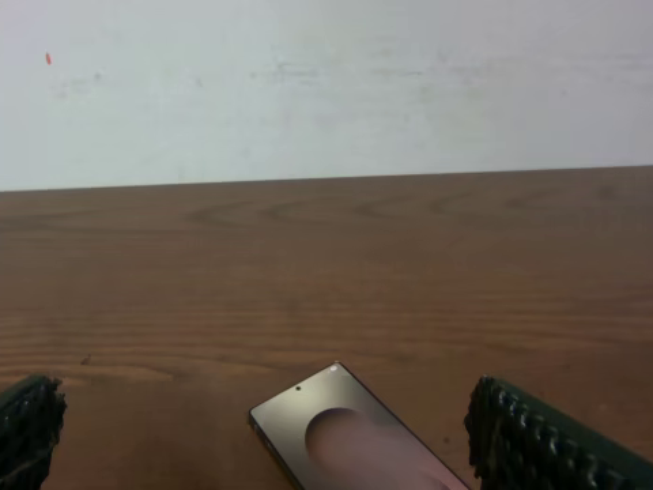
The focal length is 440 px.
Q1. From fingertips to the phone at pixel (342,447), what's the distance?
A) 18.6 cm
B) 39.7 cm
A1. A) 18.6 cm

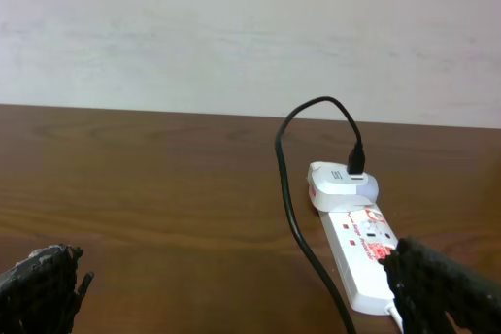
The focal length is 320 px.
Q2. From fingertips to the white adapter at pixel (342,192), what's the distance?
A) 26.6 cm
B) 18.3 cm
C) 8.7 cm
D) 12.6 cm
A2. A) 26.6 cm

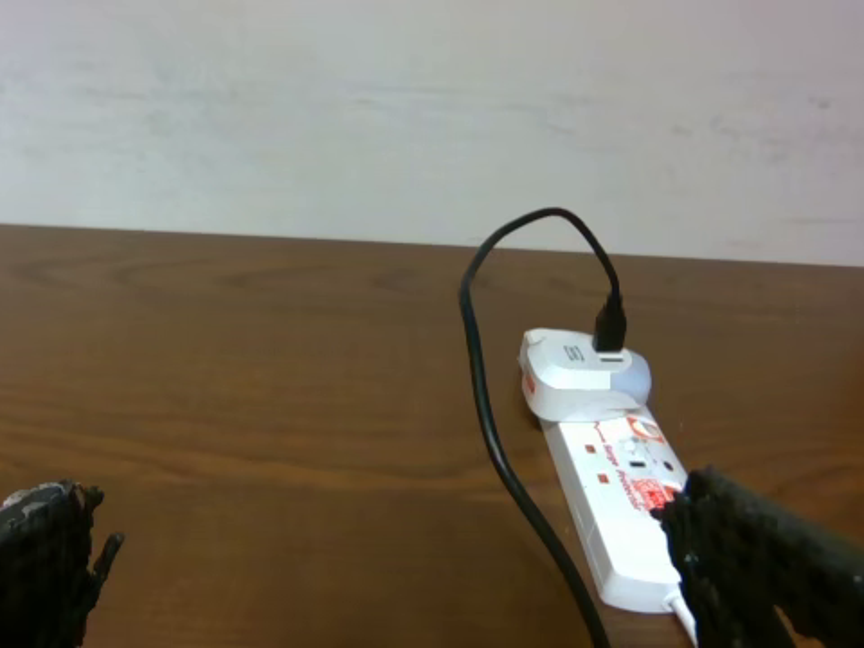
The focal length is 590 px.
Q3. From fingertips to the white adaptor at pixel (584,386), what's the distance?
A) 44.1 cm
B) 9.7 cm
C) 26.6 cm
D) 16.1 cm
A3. C) 26.6 cm

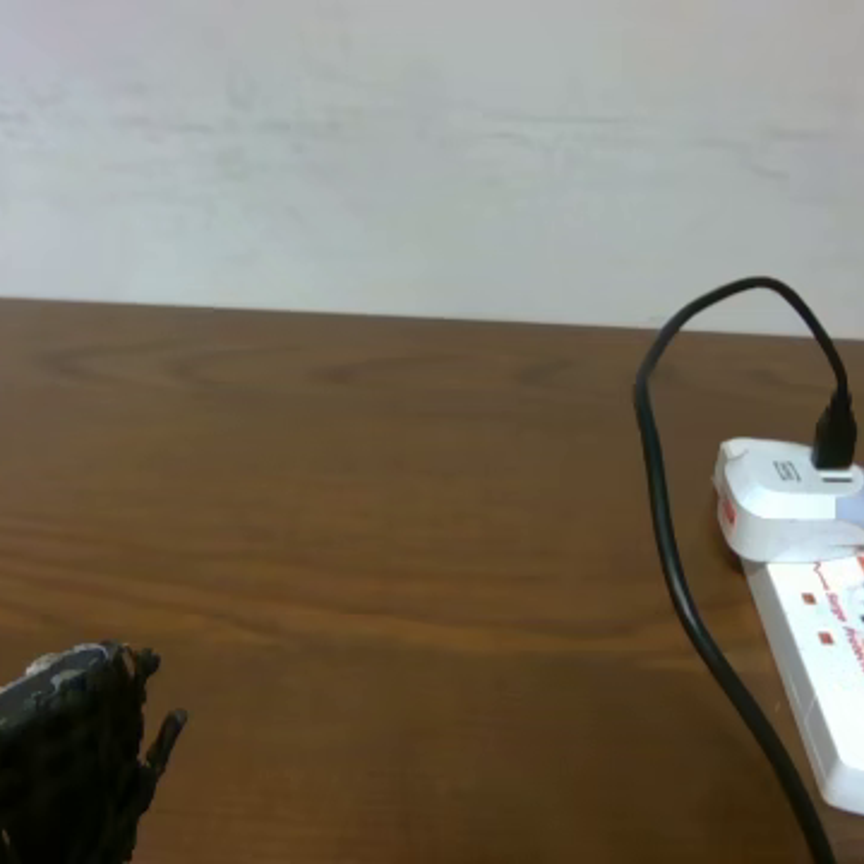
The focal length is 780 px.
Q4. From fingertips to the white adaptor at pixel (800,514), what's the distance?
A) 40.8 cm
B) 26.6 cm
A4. B) 26.6 cm

